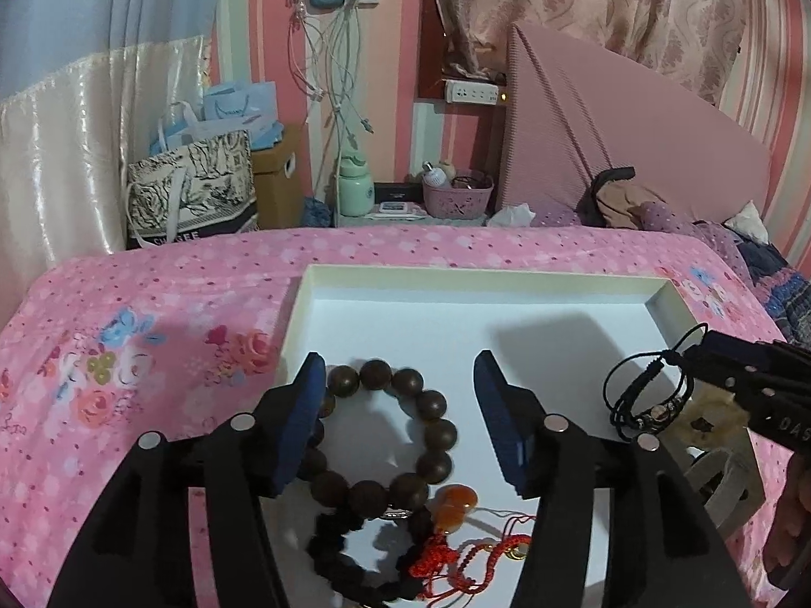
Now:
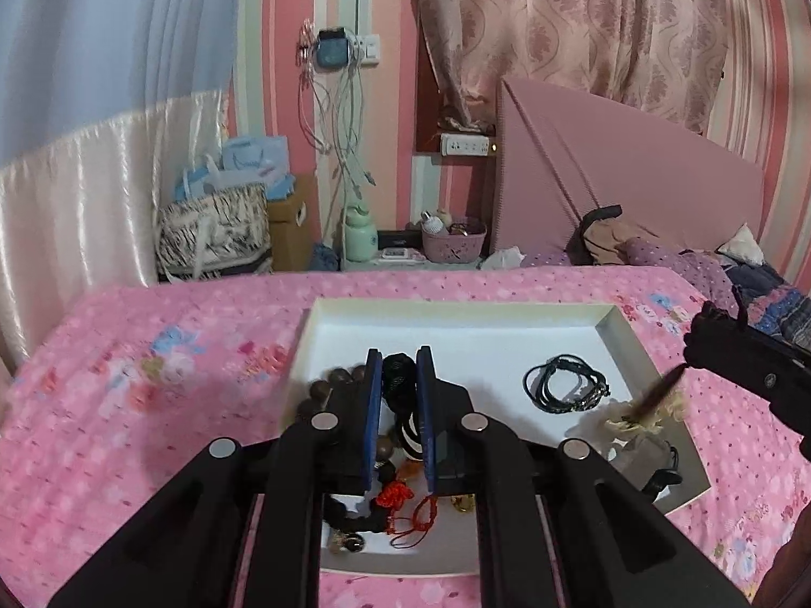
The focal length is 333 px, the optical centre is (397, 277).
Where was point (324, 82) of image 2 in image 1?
[317, 24]
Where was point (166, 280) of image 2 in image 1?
[136, 246]
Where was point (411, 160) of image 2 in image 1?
[412, 107]
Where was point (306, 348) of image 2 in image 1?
[297, 334]
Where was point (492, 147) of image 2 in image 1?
[502, 97]
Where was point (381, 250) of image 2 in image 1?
[378, 203]
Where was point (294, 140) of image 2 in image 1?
[283, 86]
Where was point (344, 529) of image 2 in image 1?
[364, 601]
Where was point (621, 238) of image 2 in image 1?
[634, 201]
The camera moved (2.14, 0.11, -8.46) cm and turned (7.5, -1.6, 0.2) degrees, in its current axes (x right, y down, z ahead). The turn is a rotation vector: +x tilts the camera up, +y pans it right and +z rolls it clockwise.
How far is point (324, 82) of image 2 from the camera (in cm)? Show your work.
Same point in image 1: (317, 24)
Lens distortion: too large to triangulate
Depth: about 79.6 cm
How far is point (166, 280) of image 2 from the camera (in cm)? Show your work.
Same point in image 1: (136, 246)
Lens distortion: too large to triangulate
Depth: about 53.8 cm
